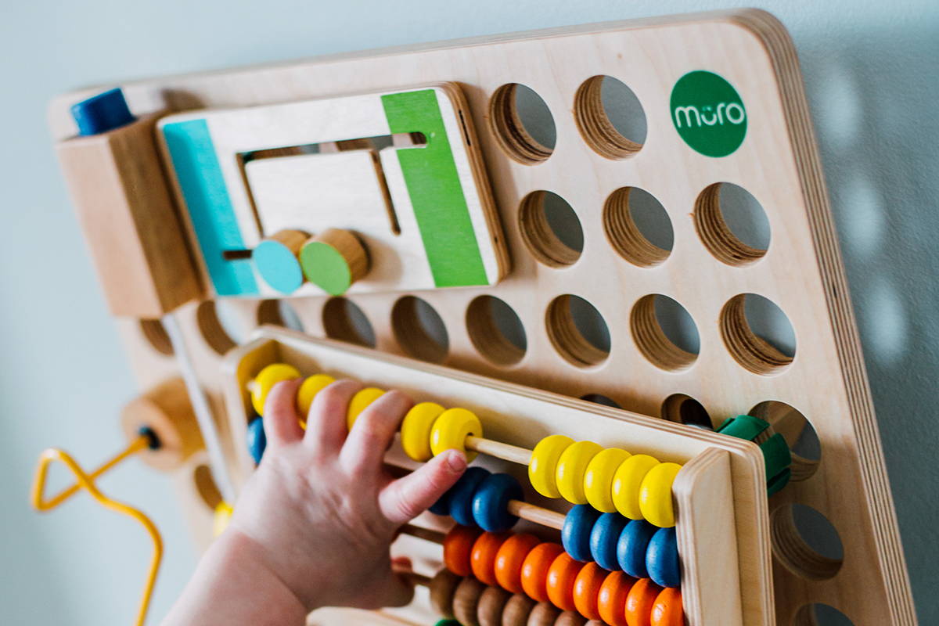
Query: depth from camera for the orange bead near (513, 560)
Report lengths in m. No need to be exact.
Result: 0.61 meters.
